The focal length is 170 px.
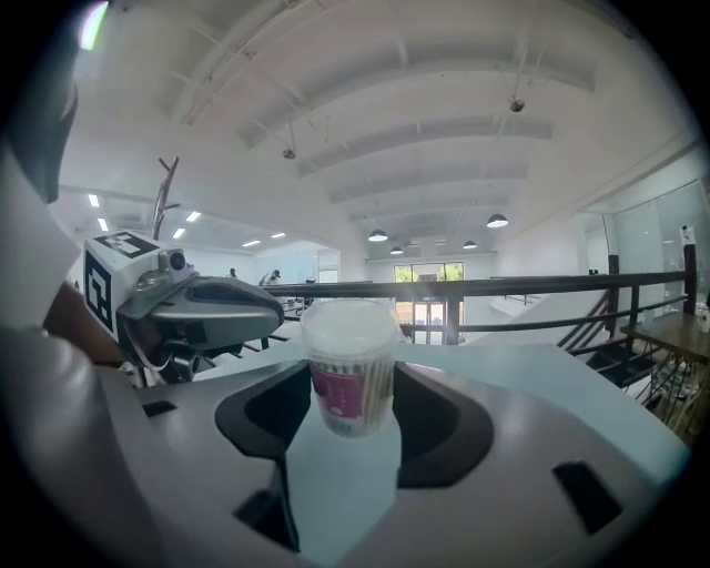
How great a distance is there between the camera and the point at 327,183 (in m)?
4.384

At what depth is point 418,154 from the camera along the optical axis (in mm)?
3188

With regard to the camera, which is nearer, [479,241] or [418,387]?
[418,387]

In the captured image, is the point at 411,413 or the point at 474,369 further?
the point at 474,369

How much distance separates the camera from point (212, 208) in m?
2.471

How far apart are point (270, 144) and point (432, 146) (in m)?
3.404

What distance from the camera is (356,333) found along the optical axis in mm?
78

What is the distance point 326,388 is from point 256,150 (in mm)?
4267

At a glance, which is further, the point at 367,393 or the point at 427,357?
the point at 427,357

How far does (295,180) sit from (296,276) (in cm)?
329.5

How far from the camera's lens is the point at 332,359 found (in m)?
0.073

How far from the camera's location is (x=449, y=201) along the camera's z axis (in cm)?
448.2

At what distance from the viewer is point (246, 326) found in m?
0.116

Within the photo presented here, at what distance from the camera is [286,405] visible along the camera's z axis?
65mm

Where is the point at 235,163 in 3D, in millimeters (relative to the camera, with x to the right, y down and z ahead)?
(-2351, -2344, 2504)

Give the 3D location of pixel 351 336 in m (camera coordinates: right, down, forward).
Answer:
(-0.001, 0.026, 0.075)

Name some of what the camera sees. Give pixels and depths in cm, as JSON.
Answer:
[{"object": "pink label", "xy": [350, 377], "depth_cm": 7.6}]

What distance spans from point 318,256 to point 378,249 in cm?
250.4
